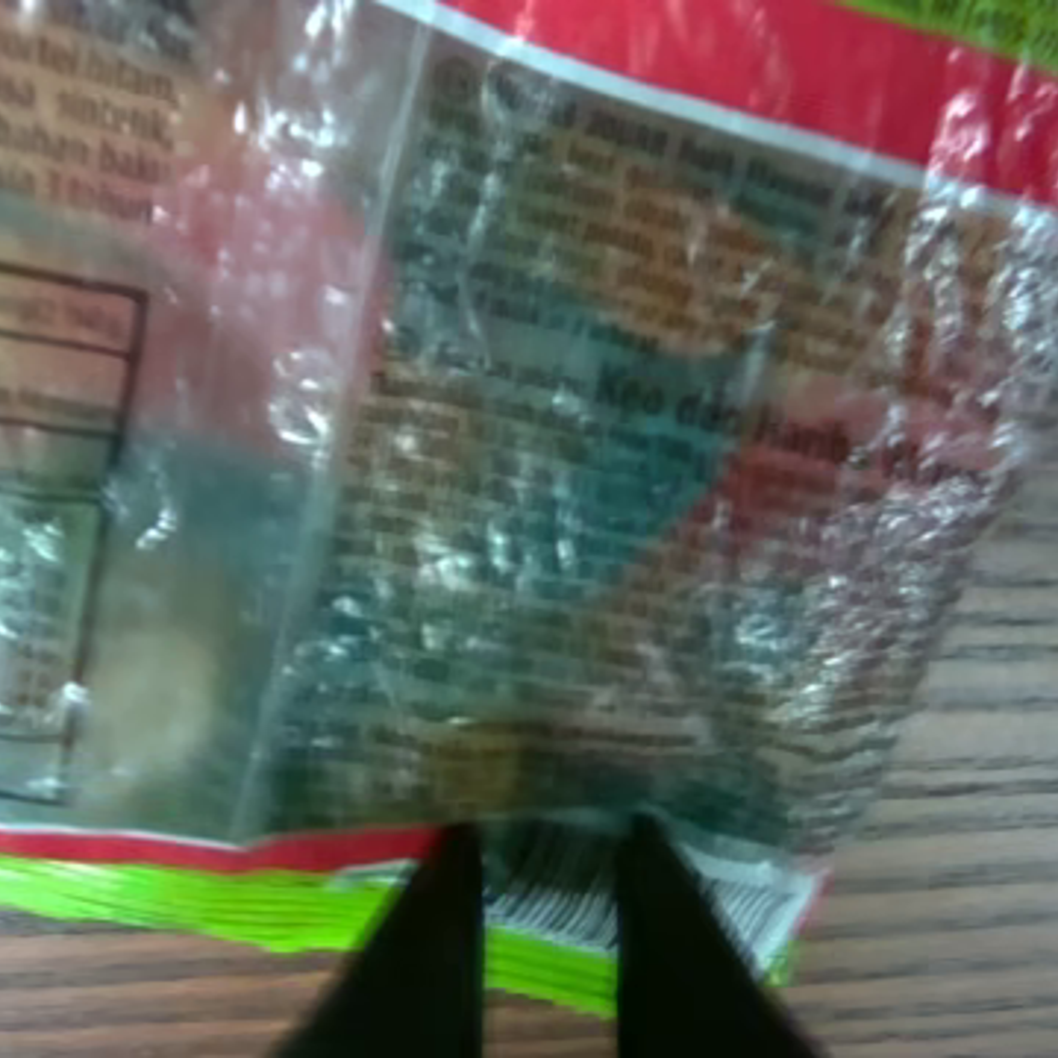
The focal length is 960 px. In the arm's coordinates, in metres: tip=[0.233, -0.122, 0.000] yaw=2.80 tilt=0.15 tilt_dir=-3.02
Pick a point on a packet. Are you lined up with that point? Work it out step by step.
Packet: pixel (333, 407)
Going straight down, the gripper lands at: (539, 839)
Offset right in the image ~ -0.017 m
Offset up in the image ~ 0.046 m
Image right, in the arm's axes = (cos(yaw), sin(yaw)) = (cos(2.80), sin(2.80)) = (-0.942, 0.335)
Image up, in the arm's axes = (-sin(yaw), cos(yaw)) = (-0.335, -0.942)
Move = offset right * image right + offset up * image up = -0.017 * (-0.942, 0.335) + 0.046 * (-0.335, -0.942) = (0.001, -0.049) m
Goal = tip + move = (0.233, -0.122) + (0.001, -0.049) = (0.234, -0.171) m
Length of the move = sqrt(0.001**2 + (-0.049)**2) = 0.049 m
Lined up (within 0.02 m)? 0.049 >= 0.02, so no
